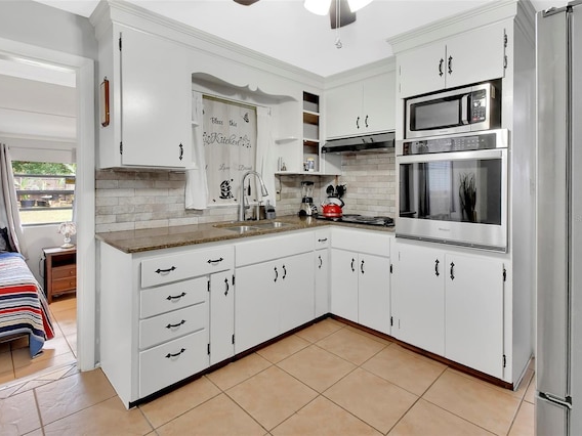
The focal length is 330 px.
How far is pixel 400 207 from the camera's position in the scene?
2596 mm

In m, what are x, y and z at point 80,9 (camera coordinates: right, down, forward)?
(-1.37, -1.36, 2.12)

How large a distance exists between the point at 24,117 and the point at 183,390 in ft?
13.0

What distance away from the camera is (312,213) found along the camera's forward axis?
3.66 m

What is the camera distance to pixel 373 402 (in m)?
2.01

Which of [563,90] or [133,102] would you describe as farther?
[133,102]

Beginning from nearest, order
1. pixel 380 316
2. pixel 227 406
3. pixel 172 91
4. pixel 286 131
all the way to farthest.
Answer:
pixel 227 406 → pixel 172 91 → pixel 380 316 → pixel 286 131

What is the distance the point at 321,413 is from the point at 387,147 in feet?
7.12

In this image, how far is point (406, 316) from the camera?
2603 mm

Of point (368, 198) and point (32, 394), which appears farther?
point (368, 198)

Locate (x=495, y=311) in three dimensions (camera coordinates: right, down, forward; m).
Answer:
(1.31, 0.60, 2.15)

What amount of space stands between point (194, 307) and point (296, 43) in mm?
2190

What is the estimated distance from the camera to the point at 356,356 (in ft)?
8.34

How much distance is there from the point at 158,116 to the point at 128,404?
182 centimetres

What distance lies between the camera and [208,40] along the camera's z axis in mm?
2508

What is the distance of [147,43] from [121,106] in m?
0.47

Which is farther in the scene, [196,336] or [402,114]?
[402,114]

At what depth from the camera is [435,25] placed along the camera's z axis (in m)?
2.31

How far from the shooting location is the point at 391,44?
257 cm

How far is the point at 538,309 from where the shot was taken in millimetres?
924

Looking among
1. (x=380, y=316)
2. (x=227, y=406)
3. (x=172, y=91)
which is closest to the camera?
(x=227, y=406)

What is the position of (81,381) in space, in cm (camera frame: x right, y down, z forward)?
(-142, 110, 221)

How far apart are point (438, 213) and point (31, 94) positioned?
3930 mm
